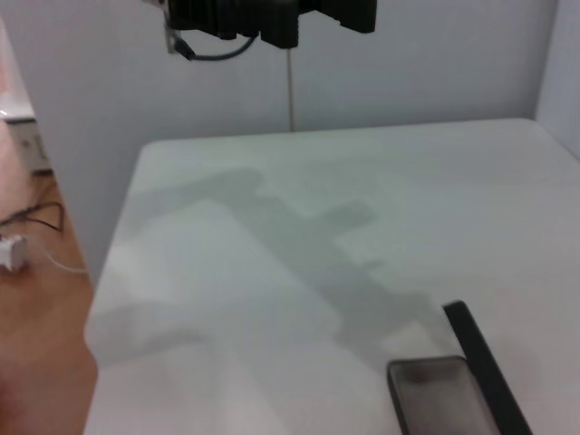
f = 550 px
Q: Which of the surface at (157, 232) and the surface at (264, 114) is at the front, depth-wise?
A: the surface at (157, 232)
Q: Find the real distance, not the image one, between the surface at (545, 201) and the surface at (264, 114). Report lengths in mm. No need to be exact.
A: approx. 436 mm
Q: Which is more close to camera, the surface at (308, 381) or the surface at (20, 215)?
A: the surface at (308, 381)
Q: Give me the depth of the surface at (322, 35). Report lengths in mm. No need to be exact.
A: approx. 822 mm
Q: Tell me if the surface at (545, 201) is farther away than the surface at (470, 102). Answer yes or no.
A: no
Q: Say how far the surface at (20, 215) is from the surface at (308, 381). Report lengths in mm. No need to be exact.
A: approx. 1720 mm
